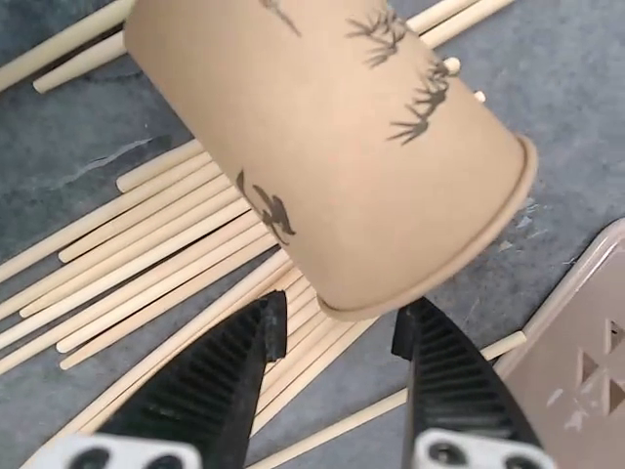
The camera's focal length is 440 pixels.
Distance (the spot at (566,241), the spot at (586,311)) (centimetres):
3.0
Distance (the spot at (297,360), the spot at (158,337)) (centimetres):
6.1
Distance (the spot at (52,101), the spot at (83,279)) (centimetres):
6.8
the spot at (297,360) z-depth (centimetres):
19.9
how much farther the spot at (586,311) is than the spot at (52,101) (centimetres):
2.7
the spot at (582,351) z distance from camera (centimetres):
17.5
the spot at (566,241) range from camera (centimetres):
19.1
